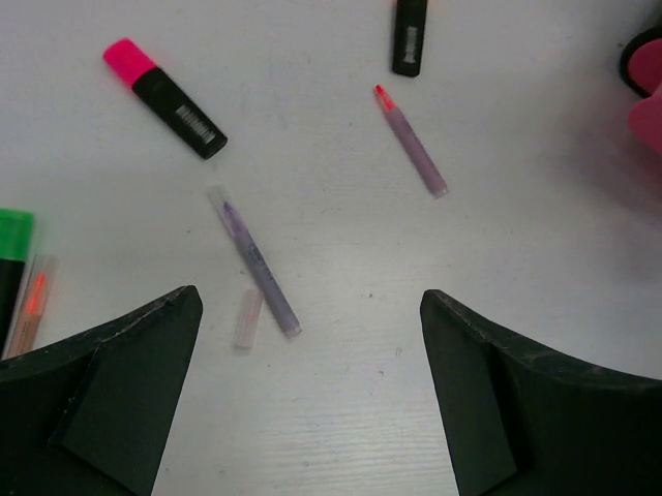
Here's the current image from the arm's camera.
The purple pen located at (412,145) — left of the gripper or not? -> nope
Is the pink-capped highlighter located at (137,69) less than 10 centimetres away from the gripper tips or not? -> nope
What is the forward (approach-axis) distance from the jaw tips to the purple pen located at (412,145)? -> 19.1 centimetres in the pointing direction.
